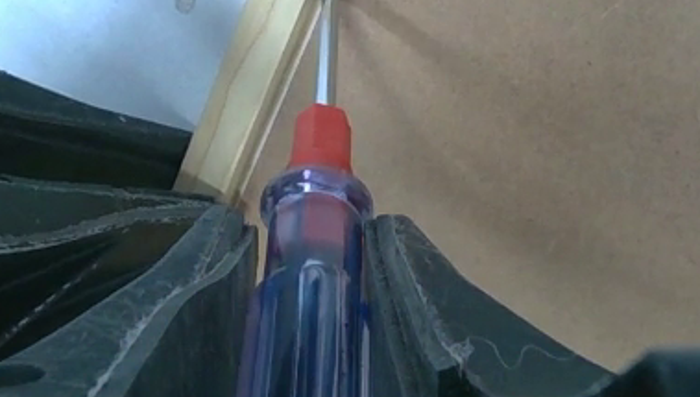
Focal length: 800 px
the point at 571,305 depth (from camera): 21.7 cm
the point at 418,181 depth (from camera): 22.1 cm
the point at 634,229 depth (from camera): 20.6 cm
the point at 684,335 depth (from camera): 21.0 cm
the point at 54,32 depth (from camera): 24.3 cm
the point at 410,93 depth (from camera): 21.6 cm
